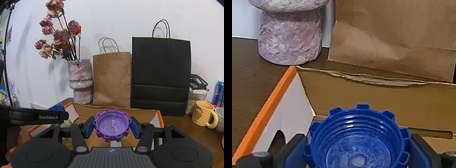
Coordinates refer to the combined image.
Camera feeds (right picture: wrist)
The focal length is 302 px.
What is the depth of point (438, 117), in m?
0.338
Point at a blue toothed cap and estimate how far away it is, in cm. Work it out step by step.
Pixel: (357, 153)
Edges: (307, 160), (409, 143)
Size in the image = sqrt((409 - 307)^2 + (160 - 143)^2) = 103 px
True size ≈ 4.8 cm
Depth = focal length * true size / size in the image = 302 * 4.8 / 103 = 14.1 cm
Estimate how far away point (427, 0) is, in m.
0.431
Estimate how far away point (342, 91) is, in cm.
33.4
